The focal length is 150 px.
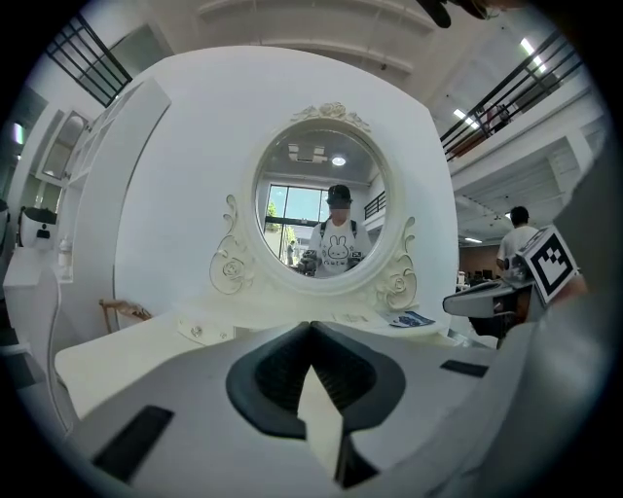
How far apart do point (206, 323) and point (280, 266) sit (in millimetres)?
235

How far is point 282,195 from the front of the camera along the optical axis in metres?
0.466

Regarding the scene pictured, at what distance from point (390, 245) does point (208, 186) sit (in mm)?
621

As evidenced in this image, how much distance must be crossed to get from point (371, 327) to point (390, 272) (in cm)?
18.4

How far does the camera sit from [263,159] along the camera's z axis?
0.432m

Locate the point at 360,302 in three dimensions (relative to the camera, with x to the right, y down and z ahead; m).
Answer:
(0.152, 0.166, 0.408)

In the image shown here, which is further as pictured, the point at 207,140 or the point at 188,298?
the point at 207,140

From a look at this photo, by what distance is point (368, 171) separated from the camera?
0.483m

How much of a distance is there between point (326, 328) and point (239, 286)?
1.234ft

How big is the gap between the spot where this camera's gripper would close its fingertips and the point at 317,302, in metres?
0.313

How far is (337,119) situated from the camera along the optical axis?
438 mm

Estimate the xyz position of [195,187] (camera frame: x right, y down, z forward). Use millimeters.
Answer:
(-409, -211, 428)

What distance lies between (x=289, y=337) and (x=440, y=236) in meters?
0.672

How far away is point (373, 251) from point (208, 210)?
54.0cm

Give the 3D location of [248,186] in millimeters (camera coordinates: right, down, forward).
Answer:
(-185, -183, 411)

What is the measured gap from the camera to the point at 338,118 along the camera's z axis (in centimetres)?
43.7

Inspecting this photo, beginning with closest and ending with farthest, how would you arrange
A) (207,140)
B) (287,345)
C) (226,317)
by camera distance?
(287,345)
(226,317)
(207,140)

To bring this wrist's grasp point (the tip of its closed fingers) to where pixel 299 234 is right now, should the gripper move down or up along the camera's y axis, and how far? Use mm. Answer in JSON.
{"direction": "up", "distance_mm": 89}

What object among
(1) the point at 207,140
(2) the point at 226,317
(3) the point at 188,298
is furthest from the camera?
(1) the point at 207,140

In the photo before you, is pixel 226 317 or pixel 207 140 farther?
pixel 207 140

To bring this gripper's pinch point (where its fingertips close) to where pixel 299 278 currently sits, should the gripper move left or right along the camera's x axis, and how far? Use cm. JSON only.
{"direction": "left", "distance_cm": 3.7}

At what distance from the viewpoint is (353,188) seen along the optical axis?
482 mm

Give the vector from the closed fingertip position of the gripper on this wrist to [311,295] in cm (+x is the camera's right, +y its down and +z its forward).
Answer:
(-0.4, 8.4, 28.9)

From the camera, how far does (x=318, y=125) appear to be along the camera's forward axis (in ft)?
1.525

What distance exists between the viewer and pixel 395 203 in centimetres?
42.8

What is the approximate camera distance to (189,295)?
39.4 centimetres

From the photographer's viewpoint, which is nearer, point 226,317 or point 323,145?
point 226,317
